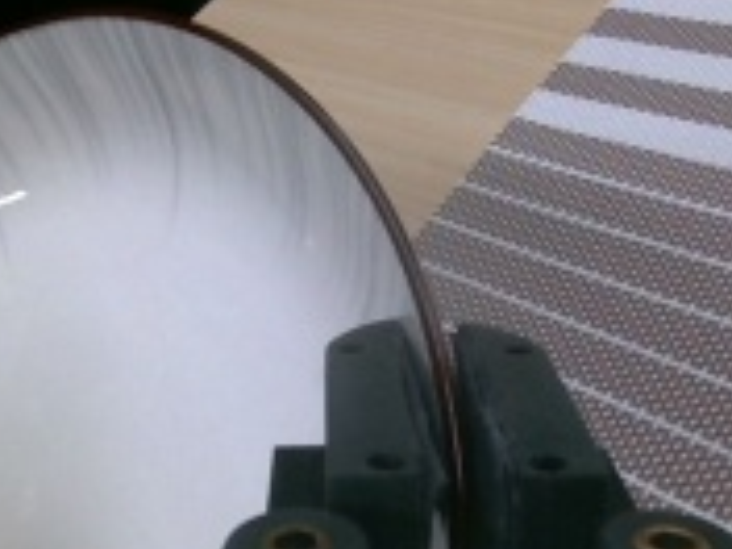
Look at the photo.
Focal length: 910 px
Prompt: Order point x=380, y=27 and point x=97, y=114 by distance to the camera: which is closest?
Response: Point x=97, y=114

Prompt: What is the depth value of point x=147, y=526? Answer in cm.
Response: 16.2 centimetres

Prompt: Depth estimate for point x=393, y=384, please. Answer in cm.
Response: 9.1 centimetres

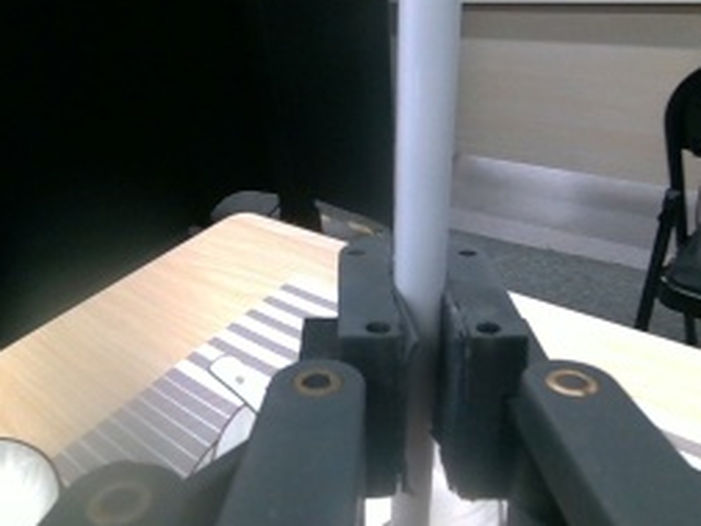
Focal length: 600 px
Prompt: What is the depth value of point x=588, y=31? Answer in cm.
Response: 138.2 centimetres

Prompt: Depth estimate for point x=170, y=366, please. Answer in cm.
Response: 49.8 centimetres

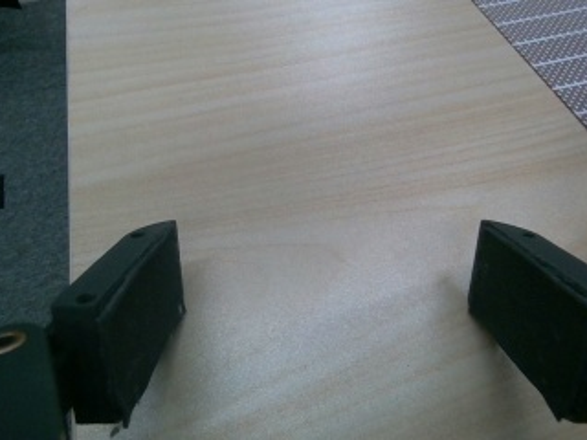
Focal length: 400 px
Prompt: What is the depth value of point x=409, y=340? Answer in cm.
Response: 9.9 centimetres

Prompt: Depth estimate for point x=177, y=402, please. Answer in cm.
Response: 9.1 centimetres

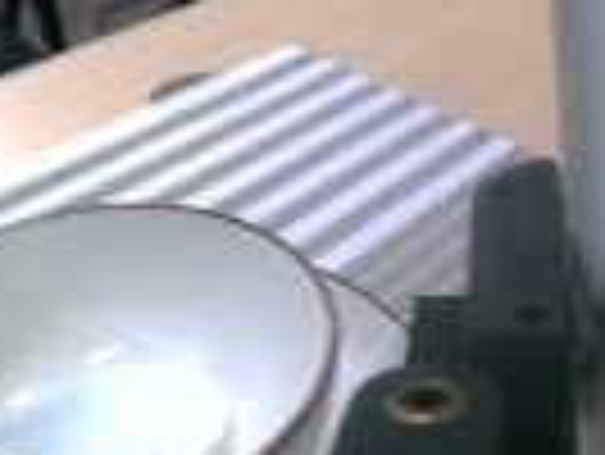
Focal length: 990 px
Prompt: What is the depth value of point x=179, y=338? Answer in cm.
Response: 29.8 centimetres

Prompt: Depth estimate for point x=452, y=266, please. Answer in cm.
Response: 38.6 centimetres

